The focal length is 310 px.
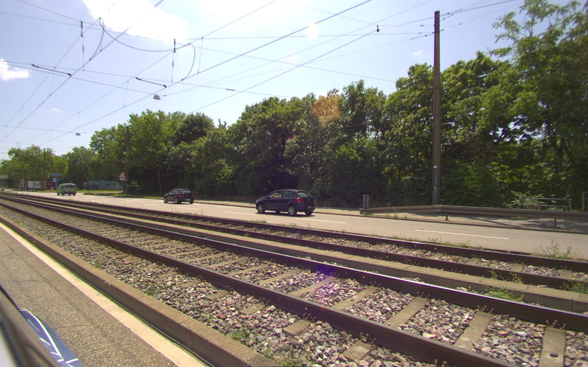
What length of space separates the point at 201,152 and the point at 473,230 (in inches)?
1319

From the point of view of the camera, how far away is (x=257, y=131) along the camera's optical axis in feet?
109

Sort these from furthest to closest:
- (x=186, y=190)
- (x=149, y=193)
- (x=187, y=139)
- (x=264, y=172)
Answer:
(x=149, y=193), (x=187, y=139), (x=186, y=190), (x=264, y=172)

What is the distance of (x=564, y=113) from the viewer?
13.7 metres

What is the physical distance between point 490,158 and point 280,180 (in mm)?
18533

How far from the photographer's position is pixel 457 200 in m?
17.2

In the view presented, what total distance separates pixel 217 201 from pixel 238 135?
26.5 feet

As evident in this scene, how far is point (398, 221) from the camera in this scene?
15.7 metres

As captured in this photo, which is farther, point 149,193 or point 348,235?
point 149,193

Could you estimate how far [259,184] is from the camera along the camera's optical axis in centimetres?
3103

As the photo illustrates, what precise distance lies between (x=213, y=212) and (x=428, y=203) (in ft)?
47.4

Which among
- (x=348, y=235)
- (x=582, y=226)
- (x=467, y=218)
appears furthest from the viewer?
(x=467, y=218)

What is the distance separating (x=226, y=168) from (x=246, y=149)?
3742 millimetres

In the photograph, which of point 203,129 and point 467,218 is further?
point 203,129

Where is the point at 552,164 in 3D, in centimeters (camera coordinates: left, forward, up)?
(-1799, 2092, 118)

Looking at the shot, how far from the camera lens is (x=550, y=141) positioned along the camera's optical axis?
17.2 m

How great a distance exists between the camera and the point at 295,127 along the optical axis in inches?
1299

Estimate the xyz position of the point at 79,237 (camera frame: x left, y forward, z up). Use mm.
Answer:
(6098, 8854, -1550)

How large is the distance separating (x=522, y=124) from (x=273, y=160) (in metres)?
20.5

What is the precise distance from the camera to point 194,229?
1039 centimetres

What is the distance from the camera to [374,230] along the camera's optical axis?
11.9 metres

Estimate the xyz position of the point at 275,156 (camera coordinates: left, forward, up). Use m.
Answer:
(1.37, 30.96, 2.57)

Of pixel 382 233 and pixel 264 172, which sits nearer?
pixel 382 233
